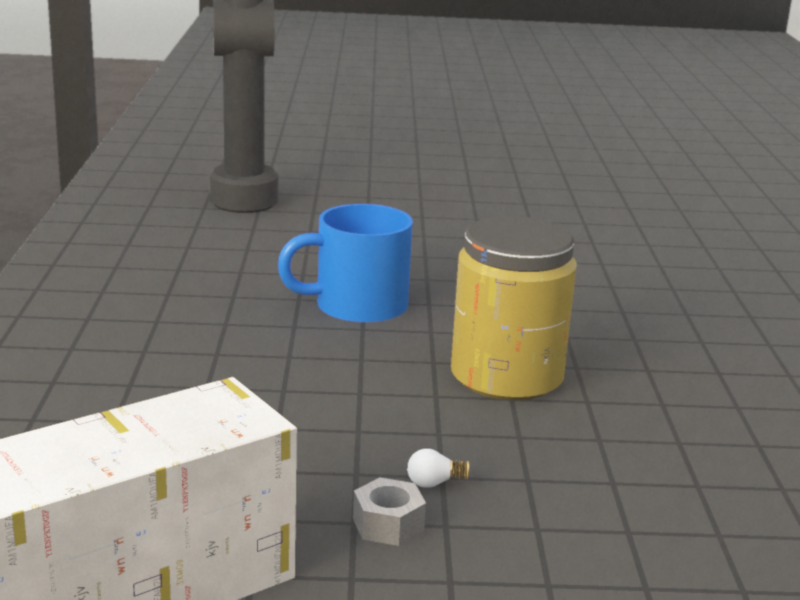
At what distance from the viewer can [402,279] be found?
3.333 feet

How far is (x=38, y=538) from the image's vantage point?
57.8 cm

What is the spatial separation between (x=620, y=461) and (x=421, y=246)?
0.410 metres

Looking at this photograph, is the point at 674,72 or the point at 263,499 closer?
the point at 263,499

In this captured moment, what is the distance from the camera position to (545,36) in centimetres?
216.0

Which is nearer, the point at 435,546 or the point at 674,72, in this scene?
the point at 435,546

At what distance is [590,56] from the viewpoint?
2.022 meters

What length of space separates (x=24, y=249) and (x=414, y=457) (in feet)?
1.703

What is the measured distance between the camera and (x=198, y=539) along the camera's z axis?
2.088 feet

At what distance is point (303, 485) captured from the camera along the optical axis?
2.554ft

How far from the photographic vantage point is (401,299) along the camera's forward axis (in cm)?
102.3

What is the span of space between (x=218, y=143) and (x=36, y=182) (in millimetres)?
2377

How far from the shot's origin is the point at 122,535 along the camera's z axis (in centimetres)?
60.6

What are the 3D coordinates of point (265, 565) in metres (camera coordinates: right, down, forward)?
(-0.074, 0.146, 0.672)

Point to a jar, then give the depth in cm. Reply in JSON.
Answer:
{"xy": [513, 307], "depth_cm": 86.2}

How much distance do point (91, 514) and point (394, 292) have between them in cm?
45.9

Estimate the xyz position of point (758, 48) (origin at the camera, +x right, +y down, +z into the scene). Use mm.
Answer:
(631, -443, 2149)

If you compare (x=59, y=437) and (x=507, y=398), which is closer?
(x=59, y=437)

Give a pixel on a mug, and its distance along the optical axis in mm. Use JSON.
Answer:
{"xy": [357, 262], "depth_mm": 991}
